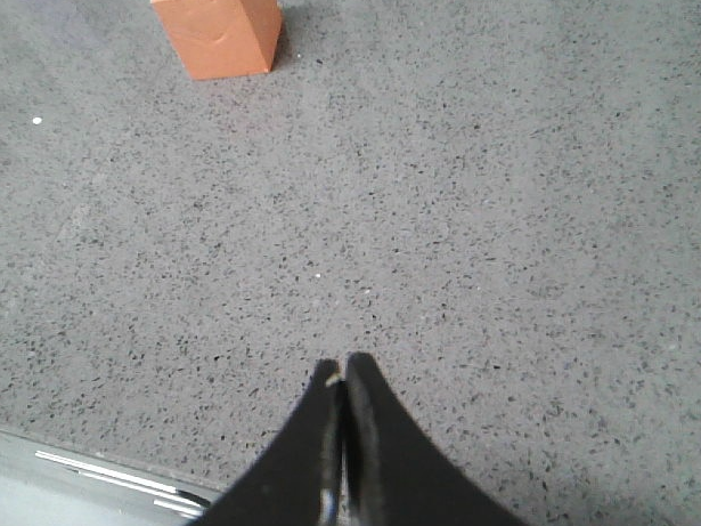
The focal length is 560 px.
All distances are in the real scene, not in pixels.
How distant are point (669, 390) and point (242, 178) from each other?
9.57 inches

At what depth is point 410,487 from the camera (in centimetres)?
7.0

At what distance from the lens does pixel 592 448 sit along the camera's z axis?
221mm

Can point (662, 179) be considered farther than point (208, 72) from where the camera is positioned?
No

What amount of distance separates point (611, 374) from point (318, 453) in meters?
0.192

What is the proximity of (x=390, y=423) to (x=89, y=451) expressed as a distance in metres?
0.226

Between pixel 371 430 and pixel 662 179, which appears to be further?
pixel 662 179

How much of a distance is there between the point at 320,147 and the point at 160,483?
200 mm

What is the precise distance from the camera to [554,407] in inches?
9.11

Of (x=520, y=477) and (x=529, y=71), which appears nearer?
(x=520, y=477)

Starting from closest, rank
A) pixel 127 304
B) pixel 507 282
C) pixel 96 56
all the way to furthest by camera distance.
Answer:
pixel 507 282 → pixel 127 304 → pixel 96 56

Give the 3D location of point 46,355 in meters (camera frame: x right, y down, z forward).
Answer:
(-0.159, 0.048, 0.296)

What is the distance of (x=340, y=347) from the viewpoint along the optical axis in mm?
265

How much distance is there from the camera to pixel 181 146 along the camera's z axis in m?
0.364

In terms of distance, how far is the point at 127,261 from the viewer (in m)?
0.320

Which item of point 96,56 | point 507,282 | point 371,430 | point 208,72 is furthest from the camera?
point 96,56

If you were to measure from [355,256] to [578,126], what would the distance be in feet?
0.466

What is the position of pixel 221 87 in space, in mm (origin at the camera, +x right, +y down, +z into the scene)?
(-90, -123, 390)

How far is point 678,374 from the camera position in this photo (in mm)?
229

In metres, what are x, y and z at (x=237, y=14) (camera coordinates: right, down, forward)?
(-0.071, -0.156, 0.350)

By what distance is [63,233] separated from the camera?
34.2cm

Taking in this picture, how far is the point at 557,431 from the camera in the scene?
0.227 meters

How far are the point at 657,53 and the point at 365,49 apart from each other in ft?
0.580
